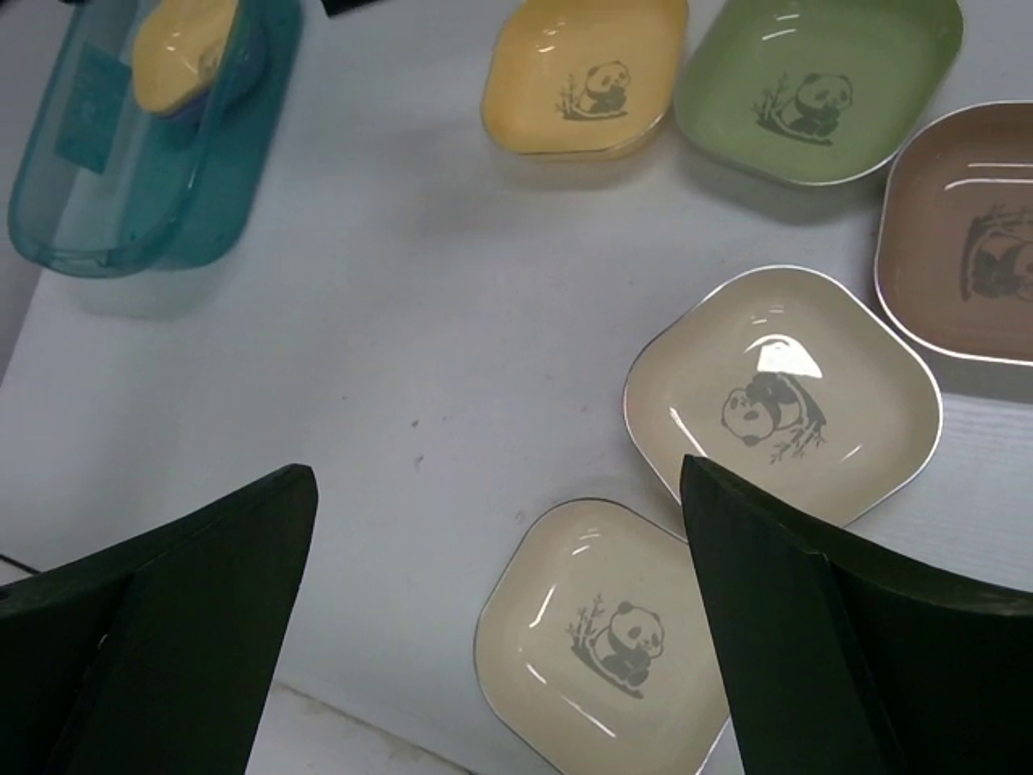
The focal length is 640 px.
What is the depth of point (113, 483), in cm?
57.6
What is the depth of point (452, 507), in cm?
43.8
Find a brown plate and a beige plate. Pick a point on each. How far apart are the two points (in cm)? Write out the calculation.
Brown plate: at (956, 242), depth ≈ 35.4 cm
Beige plate: at (780, 380), depth ≈ 37.4 cm
Gap in the image plane ≈ 12.0 cm
Depth gap = 37.4 - 35.4 = 2.0 cm
Straight-line distance = √(gap in the image plane² + depth gap²) = √(12.0² + 2.0²) = 12.2 cm
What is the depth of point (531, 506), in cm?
41.7
